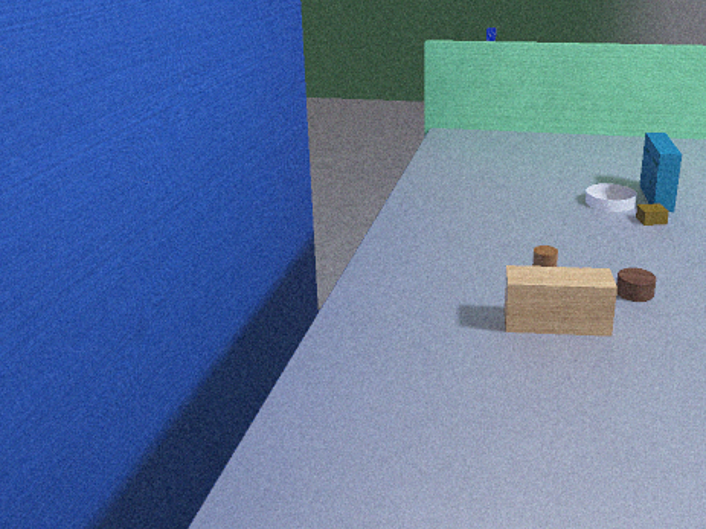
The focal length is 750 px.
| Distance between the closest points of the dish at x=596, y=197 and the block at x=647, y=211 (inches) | 1.0 |
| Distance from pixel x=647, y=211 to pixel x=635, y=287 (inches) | 9.0 |
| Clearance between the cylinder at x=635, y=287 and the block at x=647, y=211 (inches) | 7.2 |
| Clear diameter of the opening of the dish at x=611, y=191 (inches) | 2.7 |
